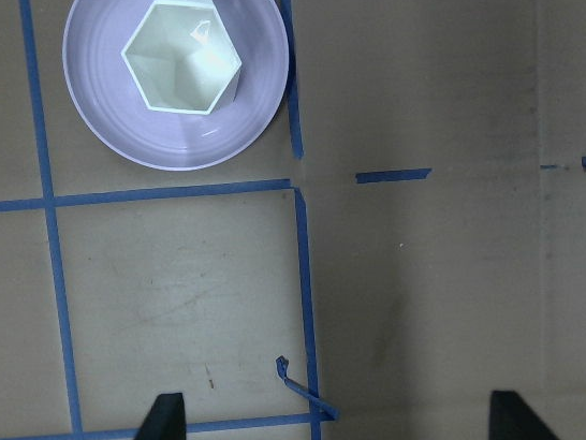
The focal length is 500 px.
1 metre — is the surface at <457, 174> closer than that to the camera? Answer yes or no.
yes

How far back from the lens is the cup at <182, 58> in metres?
approximately 0.459 metres

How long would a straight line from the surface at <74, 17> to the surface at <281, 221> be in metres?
approximately 0.260 metres

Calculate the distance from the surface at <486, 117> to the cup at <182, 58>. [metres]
approximately 0.293 metres

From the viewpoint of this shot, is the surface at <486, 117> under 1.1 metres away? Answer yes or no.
yes

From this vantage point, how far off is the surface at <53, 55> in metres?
approximately 0.463 metres

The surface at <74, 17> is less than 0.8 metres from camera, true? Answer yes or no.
yes

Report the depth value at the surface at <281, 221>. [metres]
approximately 0.485 metres

